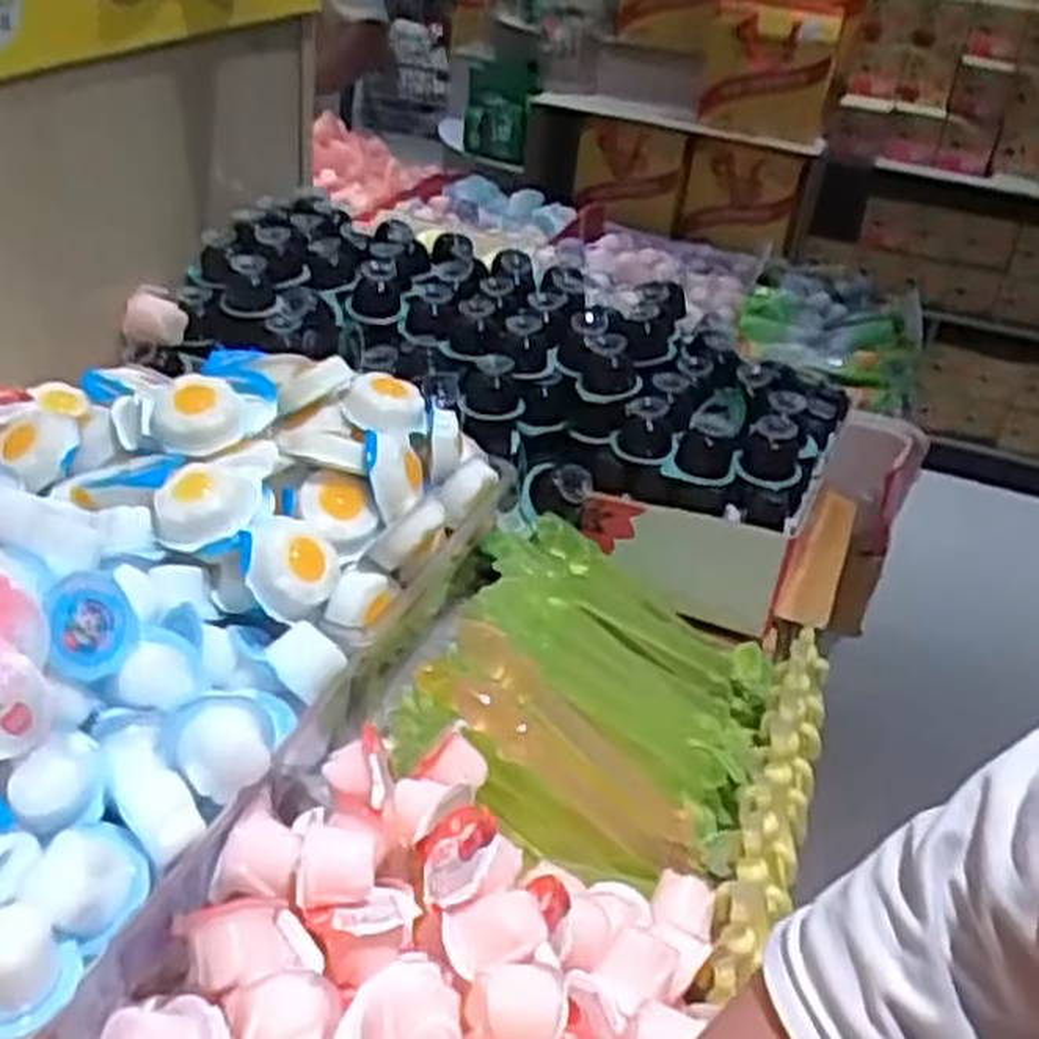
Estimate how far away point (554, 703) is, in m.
0.786
